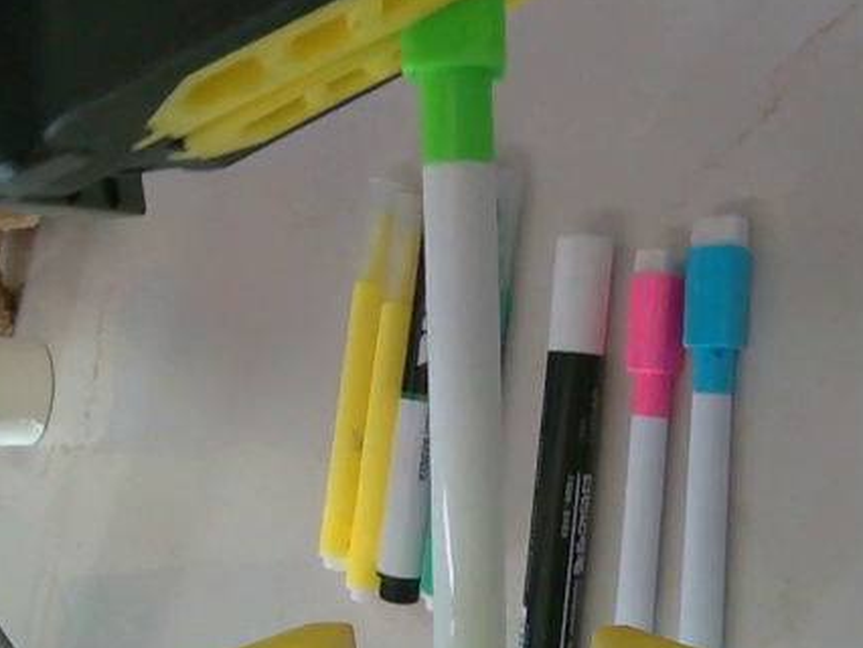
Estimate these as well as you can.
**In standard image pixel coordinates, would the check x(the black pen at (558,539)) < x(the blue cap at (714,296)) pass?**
yes

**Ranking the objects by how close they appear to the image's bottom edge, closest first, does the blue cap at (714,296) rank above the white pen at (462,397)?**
no

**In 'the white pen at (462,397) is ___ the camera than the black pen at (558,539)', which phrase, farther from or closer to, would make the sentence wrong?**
farther from

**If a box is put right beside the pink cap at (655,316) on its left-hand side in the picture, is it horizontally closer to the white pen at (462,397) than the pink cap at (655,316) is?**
yes

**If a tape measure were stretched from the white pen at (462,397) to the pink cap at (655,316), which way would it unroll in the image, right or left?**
right

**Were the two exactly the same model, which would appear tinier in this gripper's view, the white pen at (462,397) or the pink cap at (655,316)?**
the pink cap

